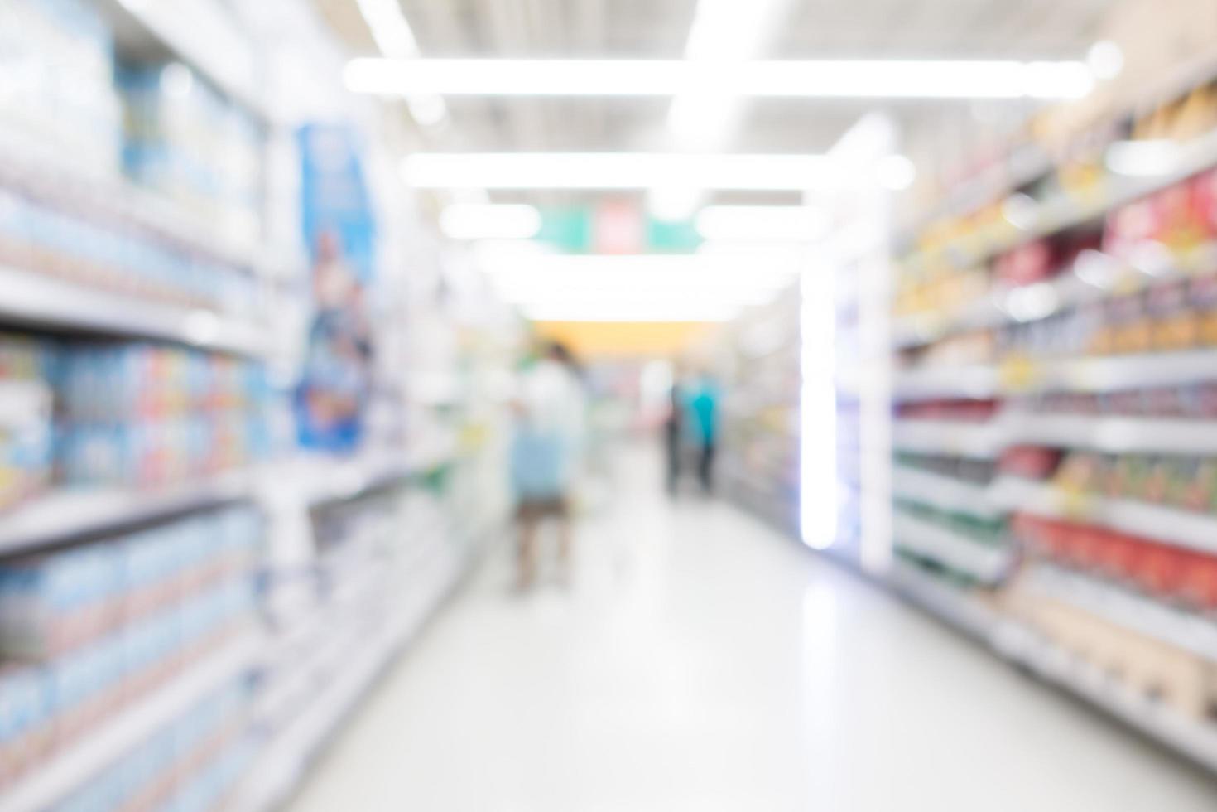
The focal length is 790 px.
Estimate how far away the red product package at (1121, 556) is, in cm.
295.7
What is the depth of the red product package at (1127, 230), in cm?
286.9
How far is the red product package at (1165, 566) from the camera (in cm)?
272.5
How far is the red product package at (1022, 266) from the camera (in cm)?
359.2
